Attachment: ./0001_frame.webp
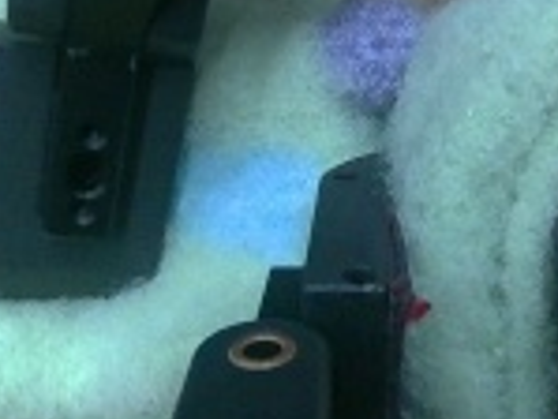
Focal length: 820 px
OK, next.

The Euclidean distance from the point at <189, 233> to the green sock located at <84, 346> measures 1.9 cm.
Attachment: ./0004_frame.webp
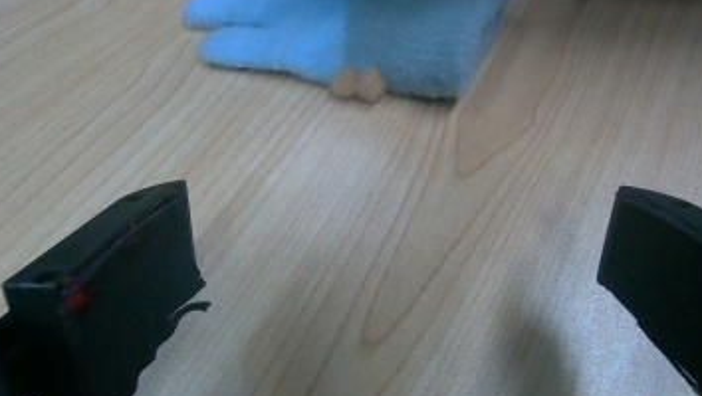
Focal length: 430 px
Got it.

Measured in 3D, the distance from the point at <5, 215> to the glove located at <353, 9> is 13.8 cm.
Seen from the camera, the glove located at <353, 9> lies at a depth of 15.8 cm.
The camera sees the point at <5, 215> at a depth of 14.0 cm.
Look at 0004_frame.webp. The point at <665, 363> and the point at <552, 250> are 3.6 cm apart.
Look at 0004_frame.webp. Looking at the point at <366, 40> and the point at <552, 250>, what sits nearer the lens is the point at <552, 250>.
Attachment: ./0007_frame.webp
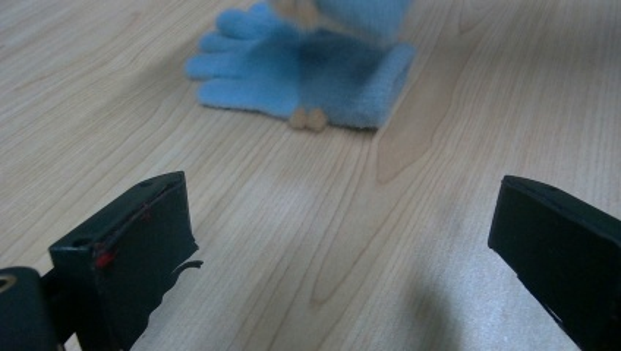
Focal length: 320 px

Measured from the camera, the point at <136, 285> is 6.5 cm away.
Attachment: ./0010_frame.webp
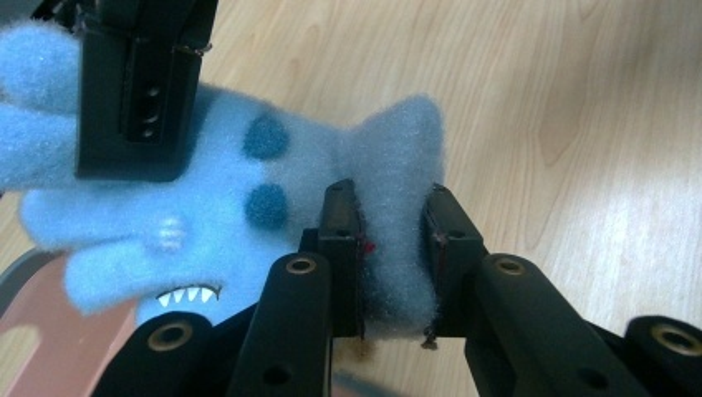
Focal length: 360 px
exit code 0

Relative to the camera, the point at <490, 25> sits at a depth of 28.8 cm.
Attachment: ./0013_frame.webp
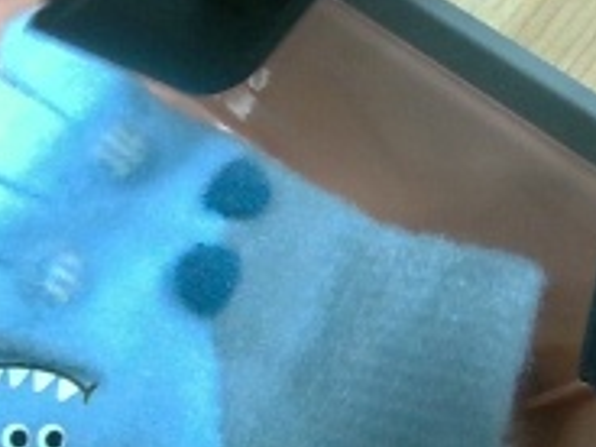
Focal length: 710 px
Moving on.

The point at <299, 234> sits 13.9 cm from the camera.
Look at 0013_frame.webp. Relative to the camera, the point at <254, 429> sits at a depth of 12.5 cm.
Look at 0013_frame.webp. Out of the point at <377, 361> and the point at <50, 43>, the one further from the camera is the point at <50, 43>.
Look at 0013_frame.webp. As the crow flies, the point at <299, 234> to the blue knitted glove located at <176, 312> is 2.9 cm.
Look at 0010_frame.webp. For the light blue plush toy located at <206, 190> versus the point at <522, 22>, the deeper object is the point at <522, 22>.
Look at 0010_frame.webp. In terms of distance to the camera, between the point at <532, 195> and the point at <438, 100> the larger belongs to the point at <438, 100>.
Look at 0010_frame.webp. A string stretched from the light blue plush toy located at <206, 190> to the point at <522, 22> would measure 28.9 cm.
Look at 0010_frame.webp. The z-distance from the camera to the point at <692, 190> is 20.4 cm.
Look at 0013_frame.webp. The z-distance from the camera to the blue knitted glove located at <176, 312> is 13.1 cm.
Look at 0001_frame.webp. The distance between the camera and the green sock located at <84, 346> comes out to 10.4 cm.
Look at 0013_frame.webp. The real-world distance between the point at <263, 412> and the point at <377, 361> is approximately 2.2 cm.
